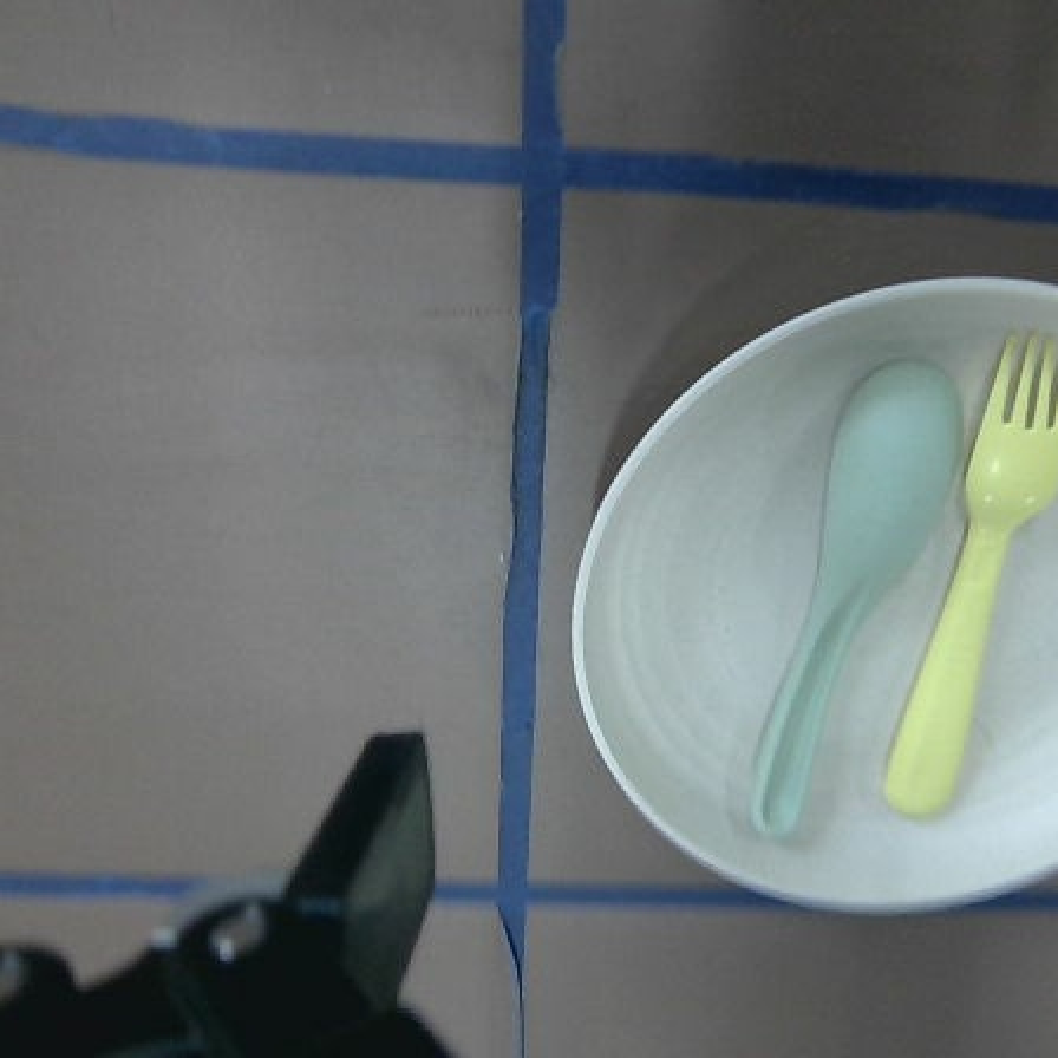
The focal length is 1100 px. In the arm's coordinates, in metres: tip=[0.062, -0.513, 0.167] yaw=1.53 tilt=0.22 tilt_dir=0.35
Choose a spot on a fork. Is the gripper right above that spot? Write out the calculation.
Fork: at (1016, 468)
Where the gripper would land: (690, 429)
Offset right in the picture ≈ 0.088 m
Offset up in the picture ≈ -0.015 m
Picture right, in the arm's axes = (cos(yaw), sin(yaw)) = (cos(1.53), sin(1.53)) = (0.041, 0.999)
Picture up, in the arm's axes = (-sin(yaw), cos(yaw)) = (-0.999, 0.041)
Move = offset right × picture right + offset up × picture up = 0.088 × (0.041, 0.999) + (-0.015) × (-0.999, 0.041) = (0.019, 0.087) m
New position = tip + move = (0.062, -0.513) + (0.019, 0.087) = (0.081, -0.426) m
Distance to move = √(0.019² + 0.087²) = 0.089 m
Lined up (within 0.02 m)? 0.089 ≥ 0.02, so no
